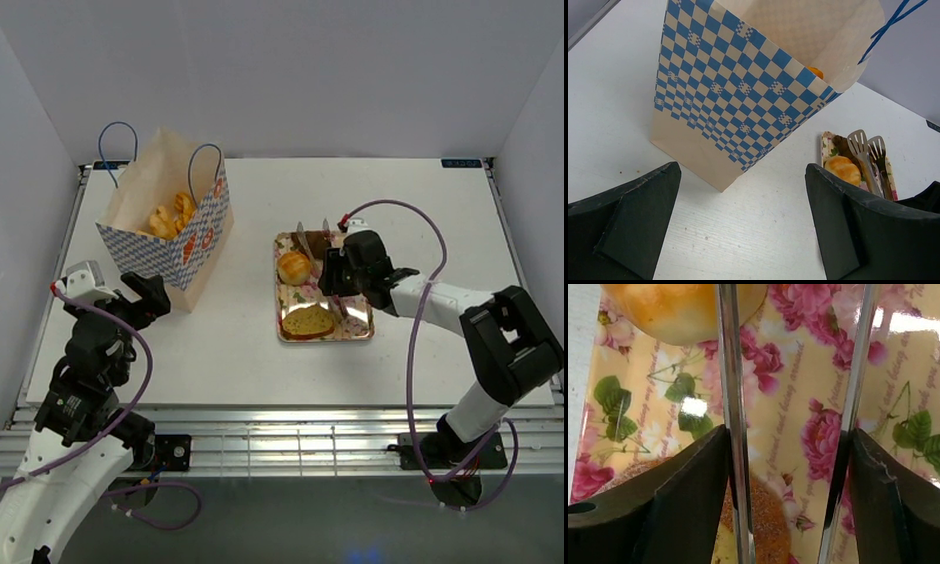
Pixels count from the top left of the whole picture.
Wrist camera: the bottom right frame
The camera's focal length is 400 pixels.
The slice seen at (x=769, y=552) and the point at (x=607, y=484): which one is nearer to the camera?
The slice seen at (x=769, y=552).
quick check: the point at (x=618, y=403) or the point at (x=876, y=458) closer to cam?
The point at (x=876, y=458).
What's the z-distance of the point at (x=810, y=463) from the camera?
188 mm.
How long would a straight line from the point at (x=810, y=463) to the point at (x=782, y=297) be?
78 mm.
